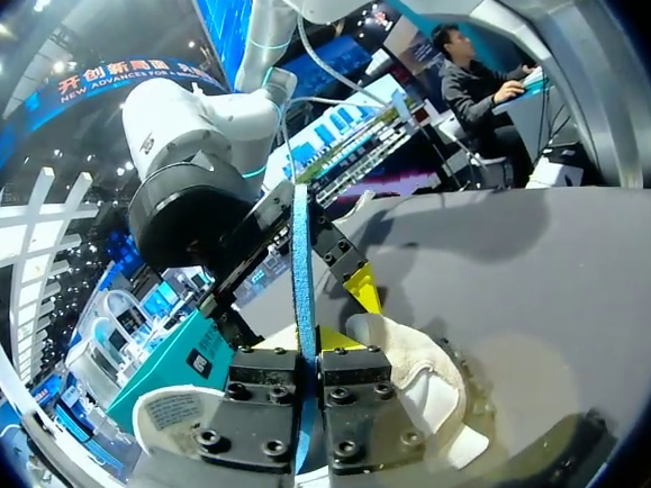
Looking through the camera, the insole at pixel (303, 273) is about 3.9 inches away.
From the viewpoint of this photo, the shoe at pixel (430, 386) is 3.3 inches away.
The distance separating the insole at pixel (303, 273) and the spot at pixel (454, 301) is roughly 7.7 inches.
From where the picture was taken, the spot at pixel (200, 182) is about 4.6 inches away.
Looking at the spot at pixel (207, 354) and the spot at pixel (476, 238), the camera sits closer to the spot at pixel (476, 238).
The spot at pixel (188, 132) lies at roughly 6.6 inches from the camera.
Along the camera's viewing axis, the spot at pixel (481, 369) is 5.3 inches out.
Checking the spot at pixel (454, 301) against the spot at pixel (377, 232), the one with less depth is the spot at pixel (454, 301).
